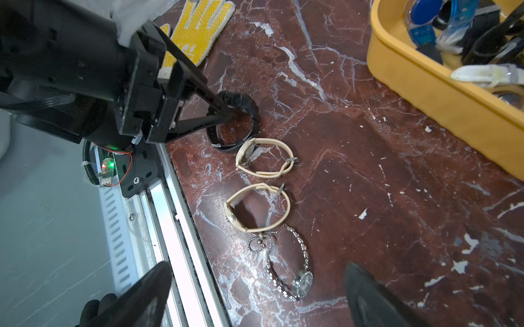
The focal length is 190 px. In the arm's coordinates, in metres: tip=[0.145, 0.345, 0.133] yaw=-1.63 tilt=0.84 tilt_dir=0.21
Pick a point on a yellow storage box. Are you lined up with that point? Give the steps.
Yellow storage box: at (473, 106)
Going straight down, the gripper lands at: (288, 250)
Error right in the image ≈ 0.163 m
Error up in the image ≈ 0.111 m
Image right, in the arm's axes = (cos(yaw), sin(yaw)) = (cos(-1.63), sin(-1.63)) = (-0.059, -0.998)
Image up, in the arm's axes = (-sin(yaw), cos(yaw)) = (0.998, -0.059)
Move = error right × image right + error up × image up = 0.163 × (-0.059, -0.998) + 0.111 × (0.998, -0.059) = (0.101, -0.169) m
Target = tip + move = (0.145, 0.345) + (0.101, -0.169) = (0.246, 0.176) m
Distance to move = √(0.101² + (-0.169)²) = 0.197 m
Lined up (within 0.02 m)? 0.197 ≥ 0.02, so no
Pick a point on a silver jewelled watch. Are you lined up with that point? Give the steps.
Silver jewelled watch: at (297, 291)
Going straight down, the gripper lands at: (288, 250)
Error right in the image ≈ 0.008 m
Error up in the image ≈ -0.036 m
Image right, in the arm's axes = (cos(yaw), sin(yaw)) = (cos(-1.63), sin(-1.63)) = (-0.059, -0.998)
Image up, in the arm's axes = (-sin(yaw), cos(yaw)) = (0.998, -0.059)
Move = error right × image right + error up × image up = 0.008 × (-0.059, -0.998) + (-0.036) × (0.998, -0.059) = (-0.036, -0.006) m
Target = tip + move = (0.145, 0.345) + (-0.036, -0.006) = (0.109, 0.339) m
Distance to move = √((-0.036)² + (-0.006)²) = 0.036 m
Lined up (within 0.02 m)? 0.036 ≥ 0.02, so no
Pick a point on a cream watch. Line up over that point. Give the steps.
Cream watch: at (257, 186)
Going straight down, the gripper lands at: (288, 250)
Error right in the image ≈ -0.032 m
Error up in the image ≈ 0.066 m
Image right, in the arm's axes = (cos(yaw), sin(yaw)) = (cos(-1.63), sin(-1.63)) = (-0.059, -0.998)
Image up, in the arm's axes = (-sin(yaw), cos(yaw)) = (0.998, -0.059)
Move = error right × image right + error up × image up = -0.032 × (-0.059, -0.998) + 0.066 × (0.998, -0.059) = (0.068, 0.028) m
Target = tip + move = (0.145, 0.345) + (0.068, 0.028) = (0.213, 0.373) m
Distance to move = √(0.068² + 0.028²) = 0.074 m
Lined up to begin with (within 0.02 m)? 0.074 ≥ 0.02, so no
